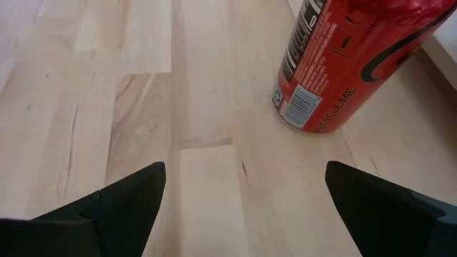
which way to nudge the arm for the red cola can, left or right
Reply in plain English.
From the hand's current position, the red cola can is to the right.
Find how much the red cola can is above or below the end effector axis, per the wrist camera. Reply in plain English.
In the end effector frame, the vertical misalignment between the approach axis and the red cola can is 5.8 centimetres up.
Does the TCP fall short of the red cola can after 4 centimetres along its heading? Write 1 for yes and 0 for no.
0
